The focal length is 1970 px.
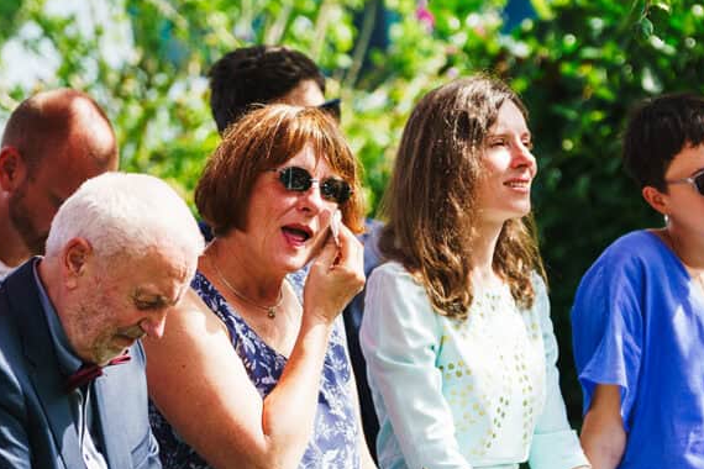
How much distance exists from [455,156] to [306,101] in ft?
2.37

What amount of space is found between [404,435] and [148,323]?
977 mm

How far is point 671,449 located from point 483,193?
2.52 ft

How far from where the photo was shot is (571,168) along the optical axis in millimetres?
7627

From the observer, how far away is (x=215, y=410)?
3.74 m

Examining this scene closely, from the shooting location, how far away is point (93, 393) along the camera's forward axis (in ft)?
11.6

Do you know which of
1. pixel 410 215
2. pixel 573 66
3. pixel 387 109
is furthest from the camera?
pixel 387 109

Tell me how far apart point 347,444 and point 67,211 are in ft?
2.94

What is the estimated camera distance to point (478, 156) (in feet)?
14.7

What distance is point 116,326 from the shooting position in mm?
3421

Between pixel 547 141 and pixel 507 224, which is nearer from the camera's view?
pixel 507 224

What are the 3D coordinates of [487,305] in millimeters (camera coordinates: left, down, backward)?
(-308, 162, -4499)

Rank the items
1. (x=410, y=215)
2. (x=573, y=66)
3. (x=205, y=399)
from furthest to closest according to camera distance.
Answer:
(x=573, y=66), (x=410, y=215), (x=205, y=399)

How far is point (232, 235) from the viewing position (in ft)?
13.4

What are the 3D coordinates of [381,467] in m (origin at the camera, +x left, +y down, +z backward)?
(-0.07, 0.53, -4.51)

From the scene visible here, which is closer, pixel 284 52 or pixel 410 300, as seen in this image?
pixel 410 300

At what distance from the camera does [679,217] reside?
15.7ft

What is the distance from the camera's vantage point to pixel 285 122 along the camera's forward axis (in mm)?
4072

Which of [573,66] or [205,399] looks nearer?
[205,399]

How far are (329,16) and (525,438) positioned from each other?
595 centimetres

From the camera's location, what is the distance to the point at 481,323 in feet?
14.6

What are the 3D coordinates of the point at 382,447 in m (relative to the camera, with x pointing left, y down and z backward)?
(-0.07, 0.49, -4.51)

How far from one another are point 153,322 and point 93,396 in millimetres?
193
